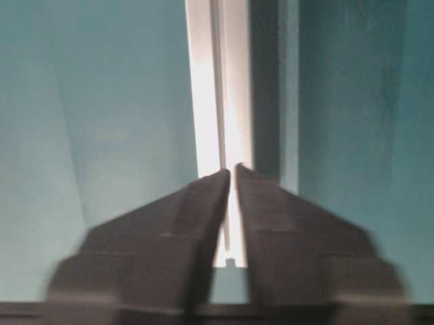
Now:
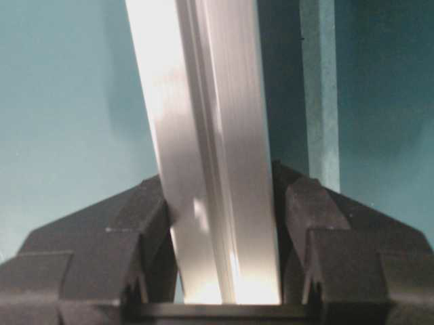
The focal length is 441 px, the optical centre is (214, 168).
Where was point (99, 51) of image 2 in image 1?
[158, 60]
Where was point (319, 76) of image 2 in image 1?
[288, 85]
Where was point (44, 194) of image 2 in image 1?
[110, 147]
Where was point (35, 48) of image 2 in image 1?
[119, 55]
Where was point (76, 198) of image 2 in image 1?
[131, 151]
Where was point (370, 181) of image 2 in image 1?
[315, 152]
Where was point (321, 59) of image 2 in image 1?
[290, 76]
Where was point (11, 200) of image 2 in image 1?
[87, 150]
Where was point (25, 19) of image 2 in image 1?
[116, 37]
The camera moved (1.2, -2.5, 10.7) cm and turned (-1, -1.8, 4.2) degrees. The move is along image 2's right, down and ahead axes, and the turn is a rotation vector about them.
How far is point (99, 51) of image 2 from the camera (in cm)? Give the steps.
In image 1: (158, 60)
Lens distortion: small
With the camera's turn undone = (158, 60) rotated by (1, 1.8, -4.2) degrees = (164, 56)
Parallax in x = 164 - 99 = 65 px
Pixels from centre = 164 - 214 = -50 px
Depth = (focal length × move right - pixels from centre × move ahead) / parallax = (441 × 1.2 - (-50) × 10.7) / 65 = (529.2 - (-535)) / 65 = 1064.2 / 65 = 16.4 cm
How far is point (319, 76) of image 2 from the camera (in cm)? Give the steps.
In image 1: (288, 85)
Lens distortion: small
With the camera's turn undone = (288, 85) rotated by (1, 1.8, -4.2) degrees = (296, 71)
Parallax in x = 296 - 319 = -23 px
Pixels from centre = 296 - 214 = 82 px
Depth = (focal length × move right - pixels from centre × move ahead) / parallax = (441 × 1.2 - 82 × 10.7) / (-23) = (529.2 - 877.4) / (-23) = -348.2 / (-23) = 15.1 cm
